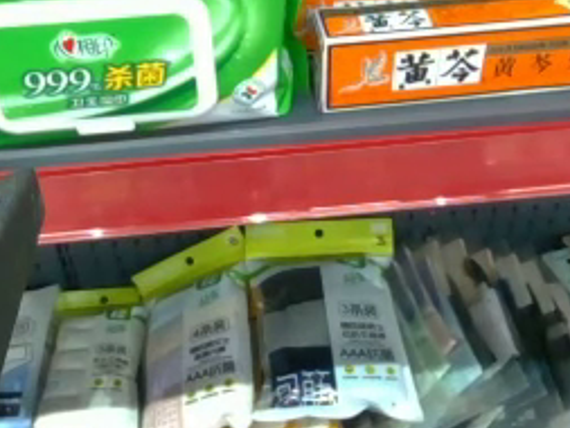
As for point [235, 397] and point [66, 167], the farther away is point [235, 397].
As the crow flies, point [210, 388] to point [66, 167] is 428 millimeters.
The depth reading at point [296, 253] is 851 millimeters.
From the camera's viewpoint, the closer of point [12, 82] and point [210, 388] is point [12, 82].
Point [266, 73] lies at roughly 397 millimeters from the camera.
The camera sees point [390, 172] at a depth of 434 millimeters.
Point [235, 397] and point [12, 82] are 478 millimeters apart.
